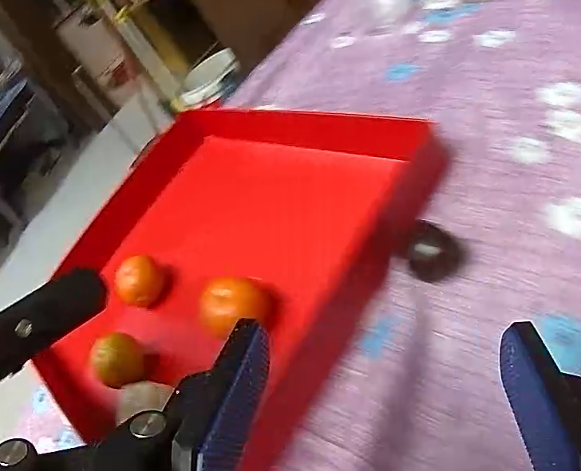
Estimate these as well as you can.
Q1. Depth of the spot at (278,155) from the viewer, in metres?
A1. 0.348 metres

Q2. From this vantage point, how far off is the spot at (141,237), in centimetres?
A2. 37.5 centimetres

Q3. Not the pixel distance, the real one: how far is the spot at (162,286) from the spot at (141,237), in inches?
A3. 3.1 inches

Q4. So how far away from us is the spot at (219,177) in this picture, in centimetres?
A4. 37.1 centimetres

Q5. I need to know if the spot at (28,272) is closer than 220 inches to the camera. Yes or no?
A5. yes

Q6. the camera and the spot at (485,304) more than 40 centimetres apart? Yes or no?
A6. no

